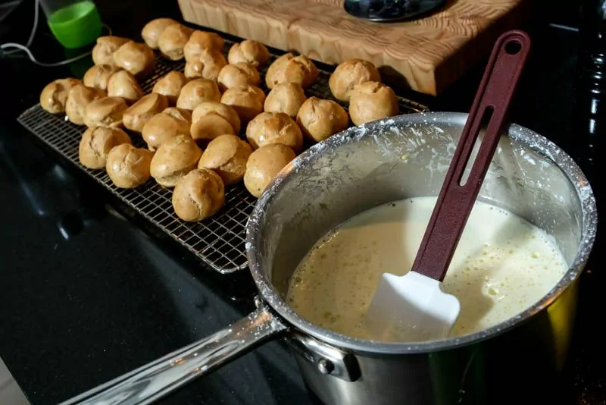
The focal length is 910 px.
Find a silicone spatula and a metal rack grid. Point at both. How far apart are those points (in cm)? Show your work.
Silicone spatula: at (450, 212), depth ≈ 57.1 cm
Metal rack grid: at (157, 198), depth ≈ 79.4 cm
Gap in the image plane ≈ 22.0 cm
Depth gap = 79.4 − 57.1 = 22.3 cm
Total distance = √(gap in the image plane² + depth gap²) = √(22.0² + 22.3²) = 31.3 cm
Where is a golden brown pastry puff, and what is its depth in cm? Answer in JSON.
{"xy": [274, 131], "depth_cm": 77.9}
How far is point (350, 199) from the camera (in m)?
0.673
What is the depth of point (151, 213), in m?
0.783
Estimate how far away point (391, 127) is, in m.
0.623
